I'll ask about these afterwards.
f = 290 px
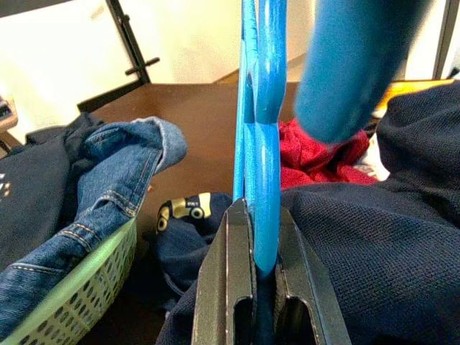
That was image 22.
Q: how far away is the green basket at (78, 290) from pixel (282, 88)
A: ~18.5 centimetres
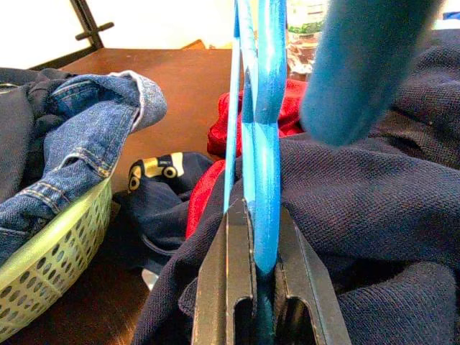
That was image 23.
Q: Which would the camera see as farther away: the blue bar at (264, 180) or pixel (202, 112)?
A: pixel (202, 112)
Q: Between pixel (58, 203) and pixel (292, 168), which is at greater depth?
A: pixel (58, 203)
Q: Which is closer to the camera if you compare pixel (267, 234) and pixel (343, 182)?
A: pixel (267, 234)
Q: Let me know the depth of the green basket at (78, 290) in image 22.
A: ~18.2 centimetres
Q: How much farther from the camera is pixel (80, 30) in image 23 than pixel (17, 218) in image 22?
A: 62.5 centimetres
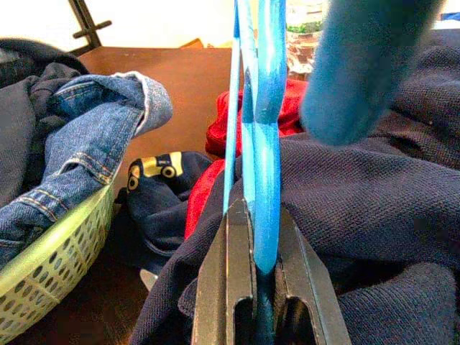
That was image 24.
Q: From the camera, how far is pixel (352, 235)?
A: ~9.8 centimetres
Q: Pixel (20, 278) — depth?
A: ~14.5 centimetres
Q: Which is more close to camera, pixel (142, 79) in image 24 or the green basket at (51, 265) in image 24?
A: the green basket at (51, 265) in image 24
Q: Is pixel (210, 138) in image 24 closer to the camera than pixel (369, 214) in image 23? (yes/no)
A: no
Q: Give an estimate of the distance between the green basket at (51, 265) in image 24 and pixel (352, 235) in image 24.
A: ~15.9 centimetres
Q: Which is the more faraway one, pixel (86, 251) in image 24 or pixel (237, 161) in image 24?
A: pixel (86, 251) in image 24
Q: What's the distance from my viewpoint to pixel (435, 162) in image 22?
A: ~14.1 centimetres
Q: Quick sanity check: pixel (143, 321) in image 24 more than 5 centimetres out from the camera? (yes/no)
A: yes
